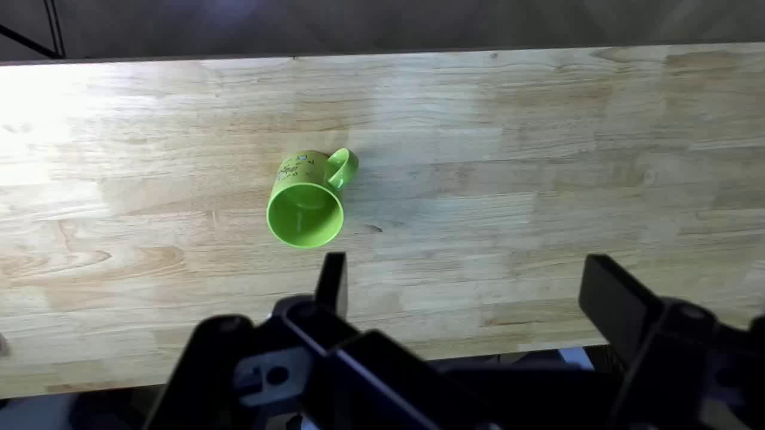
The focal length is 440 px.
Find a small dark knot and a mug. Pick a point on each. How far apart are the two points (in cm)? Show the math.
Small dark knot: pixel (373, 229), depth ≈ 61.8 cm
Mug: pixel (305, 203), depth ≈ 57.5 cm
Difference in the image plane ≈ 9.5 cm
Depth difference = 61.8 - 57.5 = 4.3 cm
Total distance = sqrt(difference in the image plane^2 + depth difference^2) = sqrt(9.5^2 + 4.3^2) = 10.4 cm
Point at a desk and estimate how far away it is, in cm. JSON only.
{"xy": [454, 180], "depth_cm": 59.1}
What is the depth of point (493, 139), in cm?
56.7
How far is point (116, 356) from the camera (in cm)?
69.2
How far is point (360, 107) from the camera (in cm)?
52.9
